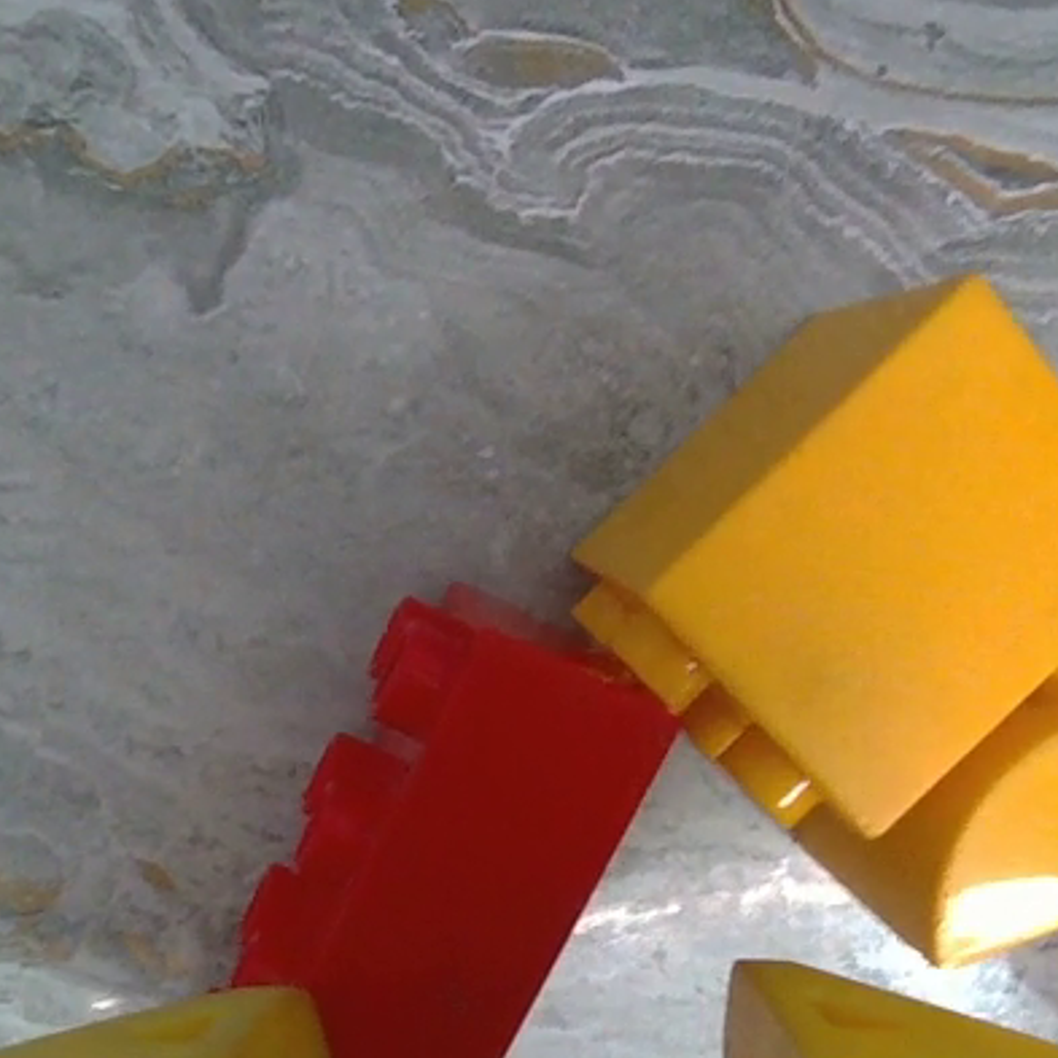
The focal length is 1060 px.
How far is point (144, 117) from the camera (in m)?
0.10
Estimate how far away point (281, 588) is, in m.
0.12
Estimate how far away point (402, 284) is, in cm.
11.0
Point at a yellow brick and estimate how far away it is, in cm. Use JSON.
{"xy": [900, 529], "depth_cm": 8.8}
